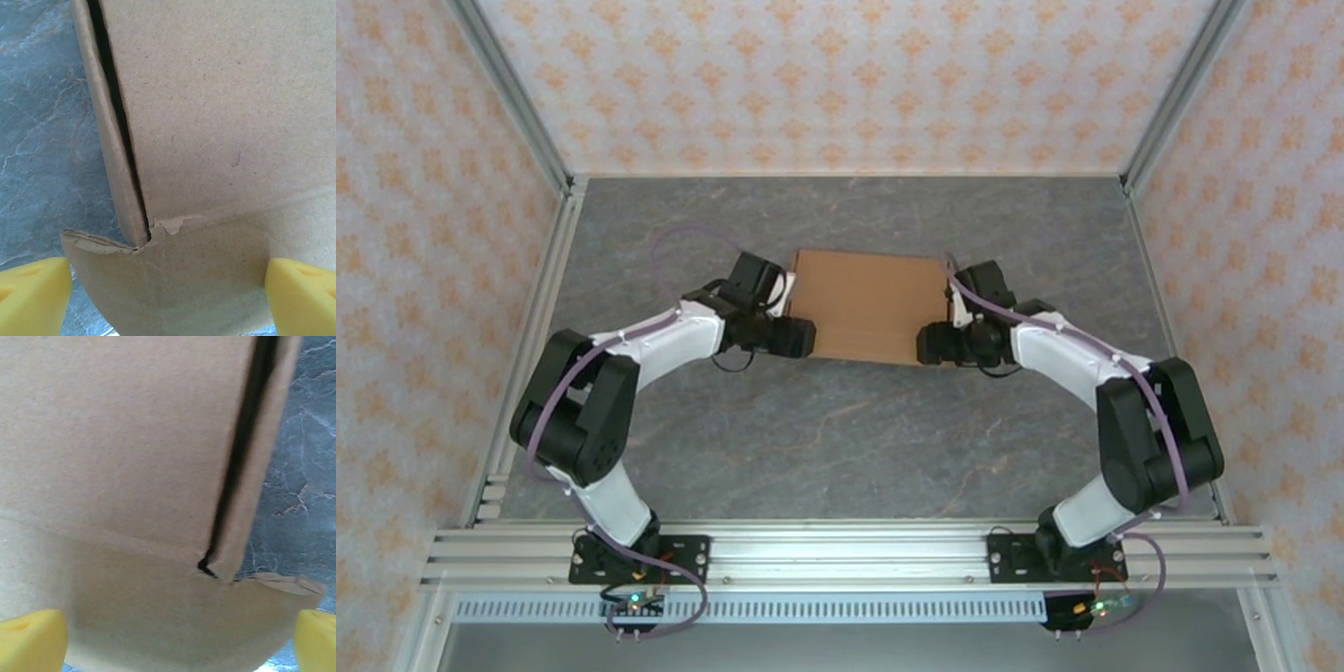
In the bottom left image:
Tell me whether the hand should shift up or down, as the wrist camera sees it, to point at the paper box seen at 76,422. Move up in the image.
Tool tip moves 4.4 cm along its heading. Still short of the paper box seen at 76,422 afterwards? Yes or no? No
What lateral offset separates the paper box seen at 76,422 from the gripper's fingertips? Estimate: 3.2 cm to the left.
